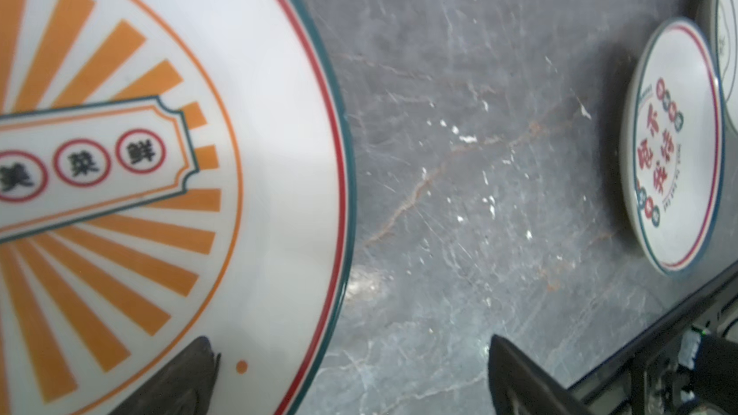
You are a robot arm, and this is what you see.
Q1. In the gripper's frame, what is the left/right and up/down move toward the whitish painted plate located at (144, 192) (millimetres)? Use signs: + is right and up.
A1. -63, 44

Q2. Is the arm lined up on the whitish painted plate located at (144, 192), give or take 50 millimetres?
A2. no

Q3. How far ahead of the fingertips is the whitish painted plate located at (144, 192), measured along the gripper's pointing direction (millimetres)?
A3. 20

